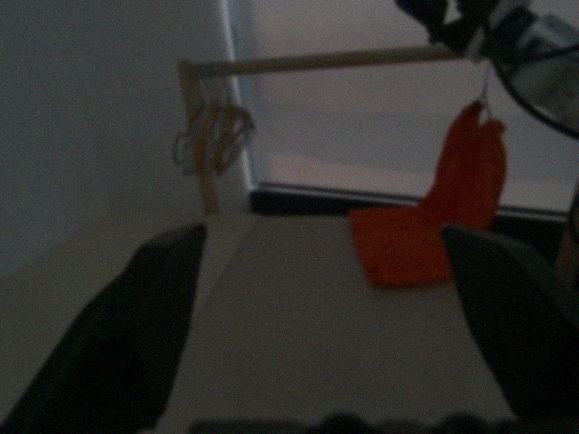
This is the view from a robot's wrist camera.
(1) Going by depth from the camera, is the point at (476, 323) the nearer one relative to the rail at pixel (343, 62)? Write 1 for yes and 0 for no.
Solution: 1
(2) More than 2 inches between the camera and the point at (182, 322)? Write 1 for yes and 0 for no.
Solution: 1
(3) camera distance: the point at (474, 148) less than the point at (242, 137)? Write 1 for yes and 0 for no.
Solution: 1
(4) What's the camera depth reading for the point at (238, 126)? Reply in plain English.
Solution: From where the picture was taken, the point at (238, 126) is about 34.1 inches away.
